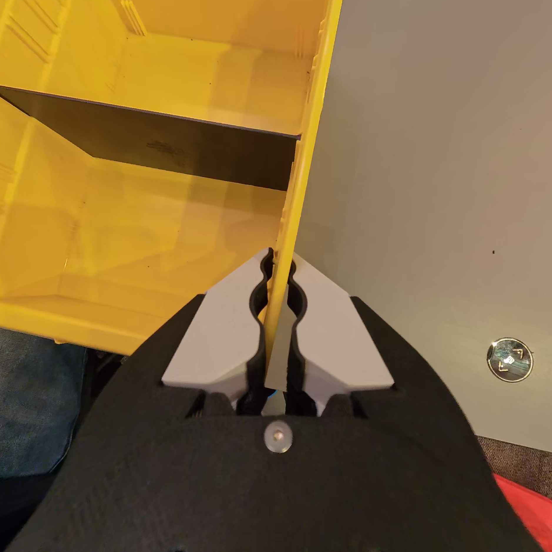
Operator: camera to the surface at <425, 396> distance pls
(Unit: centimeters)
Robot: 6.1 centimeters
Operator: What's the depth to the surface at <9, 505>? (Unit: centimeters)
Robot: 28.0 centimeters
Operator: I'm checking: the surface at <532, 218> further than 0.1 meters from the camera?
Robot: Yes
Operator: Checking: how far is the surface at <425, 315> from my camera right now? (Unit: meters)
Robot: 0.197 meters
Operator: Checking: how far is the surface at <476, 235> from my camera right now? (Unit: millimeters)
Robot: 199 millimeters
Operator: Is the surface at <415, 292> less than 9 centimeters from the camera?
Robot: No
